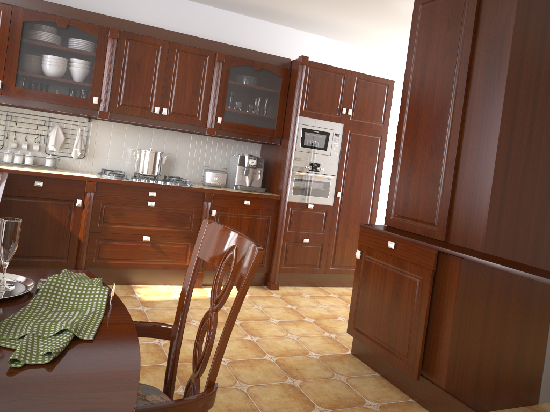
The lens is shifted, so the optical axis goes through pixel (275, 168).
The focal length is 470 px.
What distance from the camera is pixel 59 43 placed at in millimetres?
3453

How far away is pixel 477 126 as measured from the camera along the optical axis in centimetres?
239

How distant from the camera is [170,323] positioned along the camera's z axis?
118 inches

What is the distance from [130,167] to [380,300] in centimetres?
252

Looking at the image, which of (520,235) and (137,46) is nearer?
(520,235)

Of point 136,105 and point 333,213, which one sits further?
point 333,213

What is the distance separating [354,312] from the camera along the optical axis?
282cm

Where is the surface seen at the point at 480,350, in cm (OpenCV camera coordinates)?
(100, 89, 231)

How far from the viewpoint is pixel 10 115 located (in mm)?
3753

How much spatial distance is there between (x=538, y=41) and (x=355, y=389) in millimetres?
1969

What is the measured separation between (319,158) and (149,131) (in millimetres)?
1544

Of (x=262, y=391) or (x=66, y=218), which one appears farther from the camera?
(x=66, y=218)

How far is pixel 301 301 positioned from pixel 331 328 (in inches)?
23.5

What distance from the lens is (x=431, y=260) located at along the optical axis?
7.60 ft

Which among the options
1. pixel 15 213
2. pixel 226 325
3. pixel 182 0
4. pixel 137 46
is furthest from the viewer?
pixel 182 0

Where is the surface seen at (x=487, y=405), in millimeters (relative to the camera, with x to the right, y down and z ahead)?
(1059, 1181, 2361)

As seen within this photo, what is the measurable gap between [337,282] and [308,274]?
333mm

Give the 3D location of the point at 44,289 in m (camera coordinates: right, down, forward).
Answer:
(-0.45, 0.24, 0.93)

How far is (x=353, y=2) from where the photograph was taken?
12.5 ft

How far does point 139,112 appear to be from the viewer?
372cm

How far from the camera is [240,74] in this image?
4.05 meters

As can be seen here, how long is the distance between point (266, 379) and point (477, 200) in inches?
54.5

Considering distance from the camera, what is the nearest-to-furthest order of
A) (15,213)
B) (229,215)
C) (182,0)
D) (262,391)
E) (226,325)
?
(226,325) < (262,391) < (15,213) < (229,215) < (182,0)
